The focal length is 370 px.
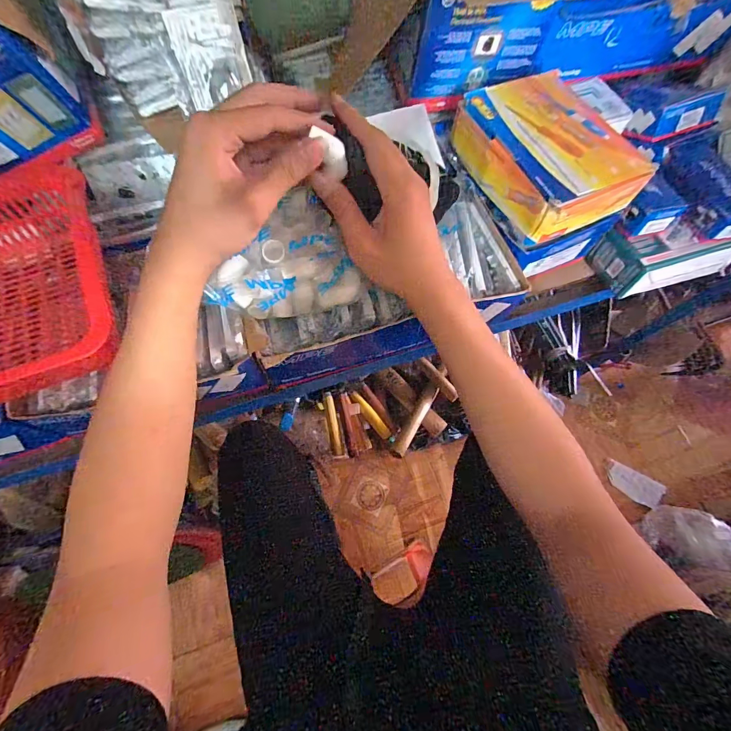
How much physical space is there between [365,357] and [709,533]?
2.911ft

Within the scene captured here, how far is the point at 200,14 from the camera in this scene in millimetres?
364

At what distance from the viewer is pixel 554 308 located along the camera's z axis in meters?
0.54

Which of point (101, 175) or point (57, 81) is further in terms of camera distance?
point (101, 175)

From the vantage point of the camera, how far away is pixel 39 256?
1.234 feet

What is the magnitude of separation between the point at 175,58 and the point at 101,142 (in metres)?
0.14

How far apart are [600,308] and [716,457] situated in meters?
0.67

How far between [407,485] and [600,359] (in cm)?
67.6

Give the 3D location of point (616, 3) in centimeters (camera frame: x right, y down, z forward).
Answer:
(28.5, -41.0, 41.8)

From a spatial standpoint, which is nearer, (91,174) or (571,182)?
(571,182)

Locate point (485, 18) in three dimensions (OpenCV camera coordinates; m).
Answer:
(0.127, -0.367, 0.390)

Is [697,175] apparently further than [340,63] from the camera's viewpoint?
No

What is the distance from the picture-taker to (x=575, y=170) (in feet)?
1.21

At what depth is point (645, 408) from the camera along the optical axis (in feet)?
4.07

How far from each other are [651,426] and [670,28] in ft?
3.87

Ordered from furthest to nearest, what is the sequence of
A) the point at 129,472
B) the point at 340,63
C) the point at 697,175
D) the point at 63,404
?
the point at 340,63, the point at 697,175, the point at 63,404, the point at 129,472

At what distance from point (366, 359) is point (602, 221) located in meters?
0.60

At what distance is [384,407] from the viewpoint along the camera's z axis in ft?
3.03

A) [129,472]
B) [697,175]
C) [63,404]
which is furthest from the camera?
[697,175]

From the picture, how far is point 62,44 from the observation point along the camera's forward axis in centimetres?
38.2

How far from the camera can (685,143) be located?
0.46 meters

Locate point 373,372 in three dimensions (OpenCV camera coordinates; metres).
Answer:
(0.020, 0.018, 0.934)

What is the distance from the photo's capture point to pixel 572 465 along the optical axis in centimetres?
34.4
